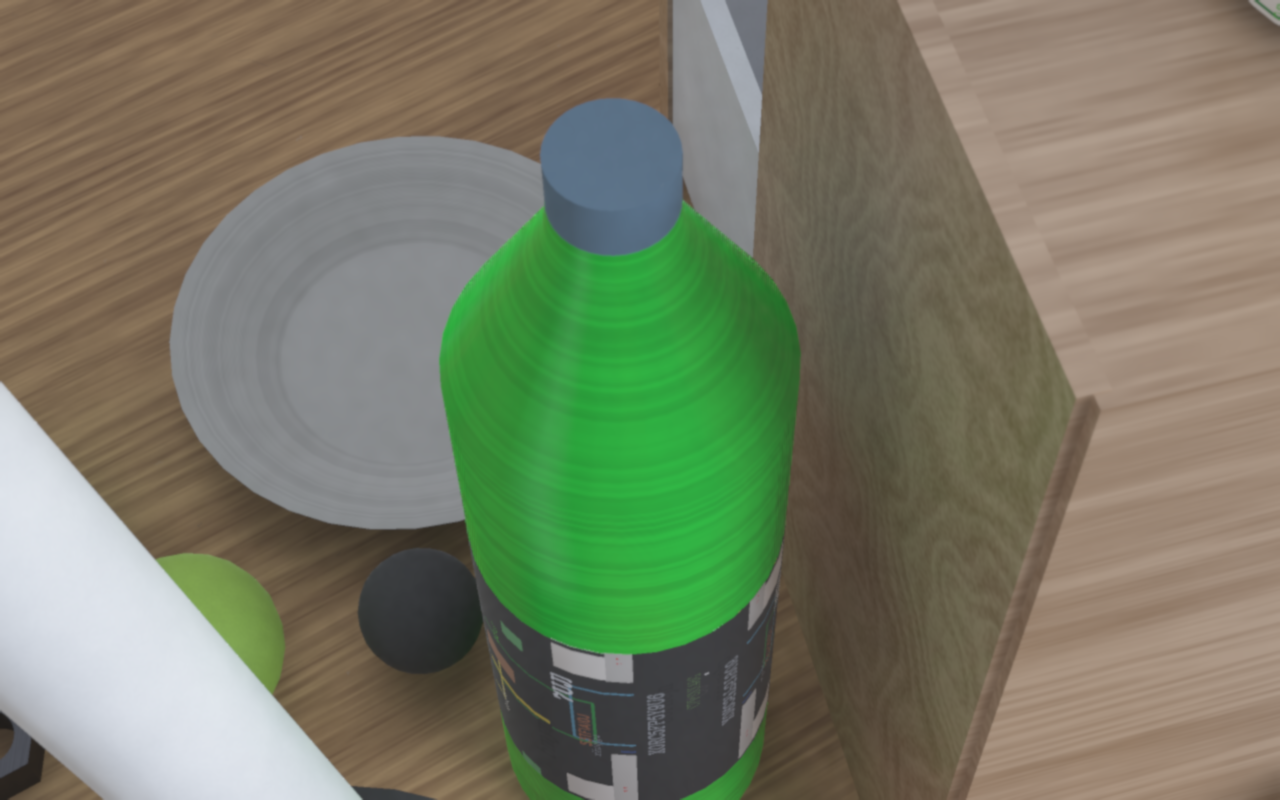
### What's the camera depth reading for the ball seen at column 420, row 611, in cm? Answer in a sentence.
Its depth is about 67.0 cm.

### Please report the distance between the lens and the bottle seen at column 624, row 472. I need it in cm. Tell me briefly.
Maybe 46.4 cm.

### Give me the depth of the plate seen at column 344, row 324. I need it in cm. Answer in a sentence.
It's about 77.4 cm away.

### Between pixel column 940, row 690 and pixel column 552, row 230, which is further from where the shot was taken? Answer in a sentence.
Pixel column 940, row 690 is farther.

### I'm checking: pixel column 735, row 720 further than 100 cm from the camera?
no

### Not the pixel distance, the real one: how far is the ball seen at column 420, row 611 from the plate seen at column 344, row 324, in cm? Tell me briefly.
Best guess: 14.9 cm.

